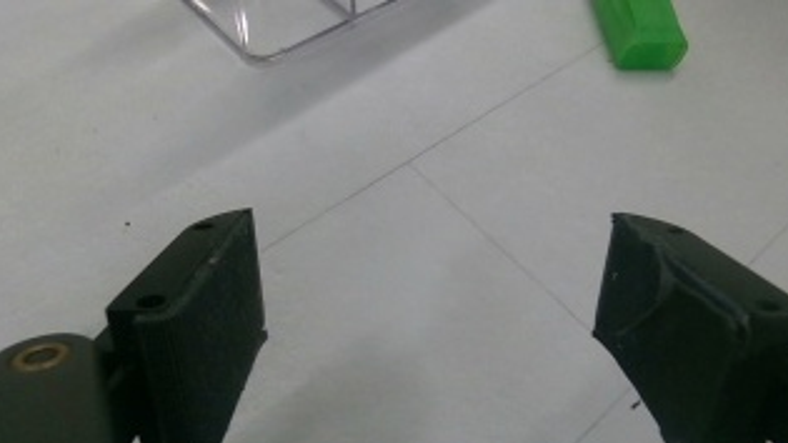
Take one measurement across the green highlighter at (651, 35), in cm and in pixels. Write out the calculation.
True size ≈ 2.8 cm
Edges: (604, 35), (684, 35)
Size in the image = 684 − 604 = 80 px
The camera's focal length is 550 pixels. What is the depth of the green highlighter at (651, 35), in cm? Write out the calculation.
Distance = focal length × true size ÷ size in the image = 550 × 2.8 ÷ 80 = 19.2 cm
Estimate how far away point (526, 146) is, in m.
0.18
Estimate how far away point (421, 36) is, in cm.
20.2
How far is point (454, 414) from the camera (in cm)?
13.3
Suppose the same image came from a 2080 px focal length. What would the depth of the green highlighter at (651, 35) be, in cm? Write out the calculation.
Distance = focal length × true size ÷ size in the image = 2080 × 2.8 ÷ 80 = 72.8 cm
